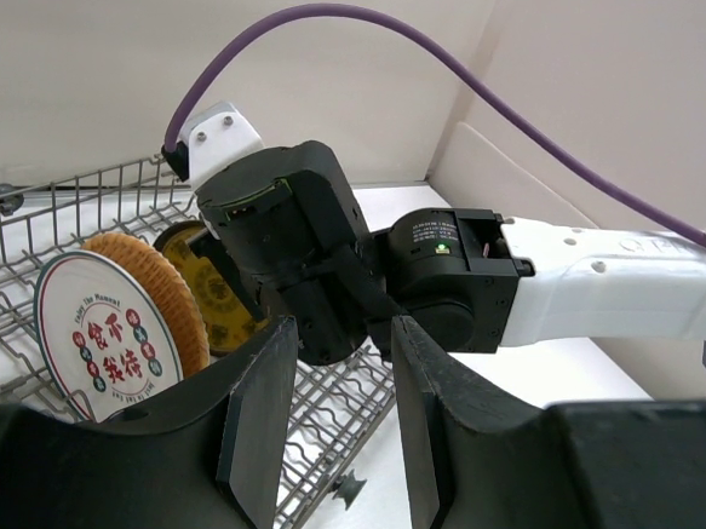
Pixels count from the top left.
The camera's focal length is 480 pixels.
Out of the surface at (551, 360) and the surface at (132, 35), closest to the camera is the surface at (132, 35).
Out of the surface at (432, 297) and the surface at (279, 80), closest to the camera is the surface at (432, 297).
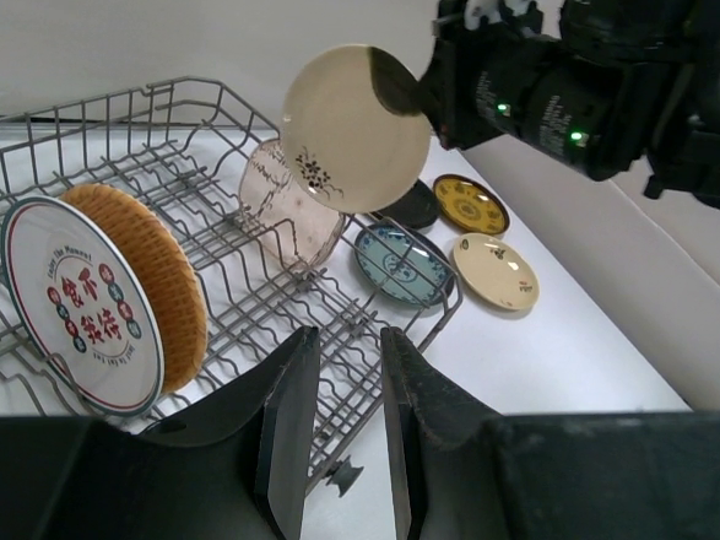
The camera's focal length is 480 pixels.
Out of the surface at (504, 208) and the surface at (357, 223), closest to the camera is the surface at (357, 223).
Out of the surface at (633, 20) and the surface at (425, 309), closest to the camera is the surface at (633, 20).
